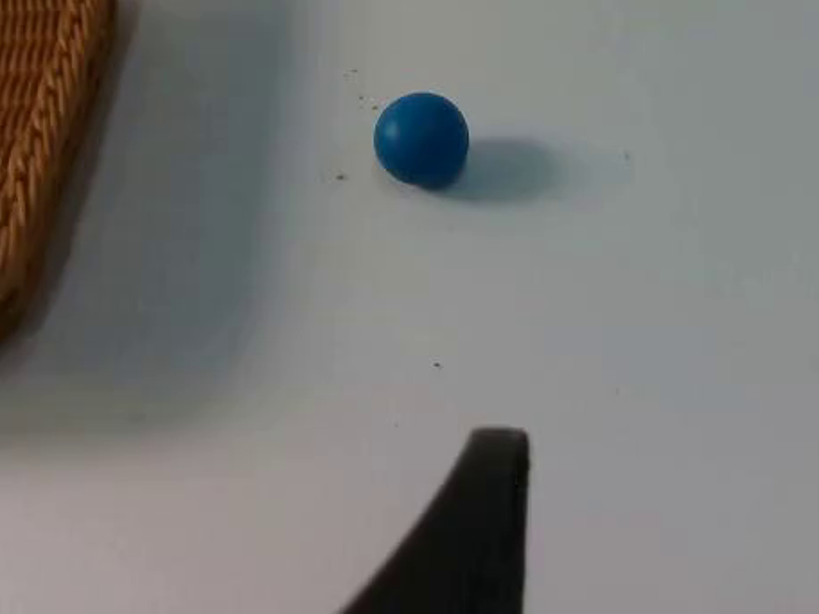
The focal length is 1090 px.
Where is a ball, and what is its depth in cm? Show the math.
Pixel: (424, 137)
Edges: (422, 92), (422, 189)
Size in pixels = 189 − 92 = 97 px
Physical size ≈ 4.3 cm
Distance = focal length × physical size ÷ size in pixels = 1090 × 4.3 ÷ 97 = 48.3 cm
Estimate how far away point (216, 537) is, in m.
0.38
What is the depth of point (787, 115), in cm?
51.9
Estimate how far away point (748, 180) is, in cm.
49.0
